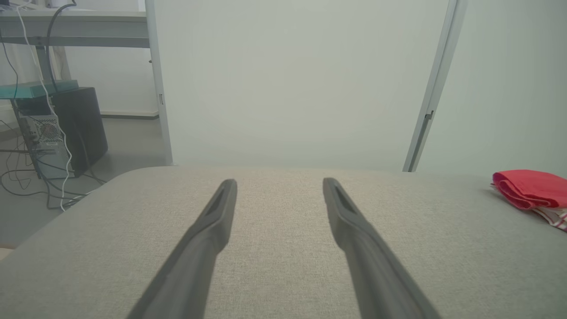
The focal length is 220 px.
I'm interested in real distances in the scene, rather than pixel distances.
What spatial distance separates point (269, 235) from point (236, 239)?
1.82 inches

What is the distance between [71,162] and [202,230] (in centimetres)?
159.4

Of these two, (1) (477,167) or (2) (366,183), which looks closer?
(2) (366,183)

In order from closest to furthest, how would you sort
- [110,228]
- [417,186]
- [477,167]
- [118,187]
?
[110,228], [118,187], [417,186], [477,167]

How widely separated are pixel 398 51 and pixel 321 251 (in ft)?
2.546

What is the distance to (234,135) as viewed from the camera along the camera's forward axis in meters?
0.836

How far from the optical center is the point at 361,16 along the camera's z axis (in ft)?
2.276

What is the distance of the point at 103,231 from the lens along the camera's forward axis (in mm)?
311

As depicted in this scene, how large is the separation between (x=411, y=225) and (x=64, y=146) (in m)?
1.570

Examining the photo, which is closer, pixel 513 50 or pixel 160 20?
pixel 160 20

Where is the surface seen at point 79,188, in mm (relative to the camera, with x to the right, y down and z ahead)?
(-1100, 98, 1125)

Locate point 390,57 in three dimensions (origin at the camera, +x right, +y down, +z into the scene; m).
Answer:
(0.376, -0.396, 0.751)

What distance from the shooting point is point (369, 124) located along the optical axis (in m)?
0.846

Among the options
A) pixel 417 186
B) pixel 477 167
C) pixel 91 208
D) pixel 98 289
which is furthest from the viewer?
pixel 477 167

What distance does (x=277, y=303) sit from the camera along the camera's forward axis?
0.231 m

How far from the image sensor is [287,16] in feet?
2.240

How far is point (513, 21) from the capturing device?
71.2cm

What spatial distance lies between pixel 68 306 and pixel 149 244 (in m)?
0.098

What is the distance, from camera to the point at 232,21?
680 mm

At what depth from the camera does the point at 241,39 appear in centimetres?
70.3

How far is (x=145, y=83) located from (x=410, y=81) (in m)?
2.950

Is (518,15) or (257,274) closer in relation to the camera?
(257,274)

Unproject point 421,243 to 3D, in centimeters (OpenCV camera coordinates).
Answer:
(20.4, 10.9, 31.7)
